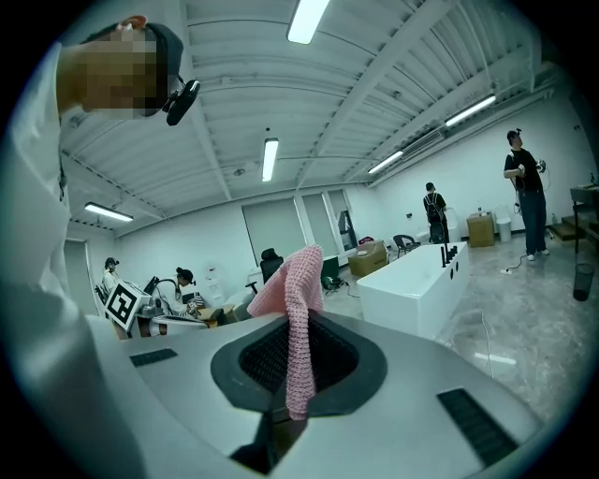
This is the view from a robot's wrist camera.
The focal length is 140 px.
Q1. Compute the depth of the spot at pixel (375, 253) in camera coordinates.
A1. ~3.03 metres

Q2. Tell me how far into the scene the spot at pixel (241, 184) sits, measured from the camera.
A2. ~3.23 metres

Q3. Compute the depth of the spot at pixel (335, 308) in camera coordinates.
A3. ~2.11 metres

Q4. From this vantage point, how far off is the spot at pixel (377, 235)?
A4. ~4.83 metres

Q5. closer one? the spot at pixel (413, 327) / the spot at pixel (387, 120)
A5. The spot at pixel (413, 327)

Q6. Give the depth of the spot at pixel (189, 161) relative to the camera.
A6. ~1.76 metres

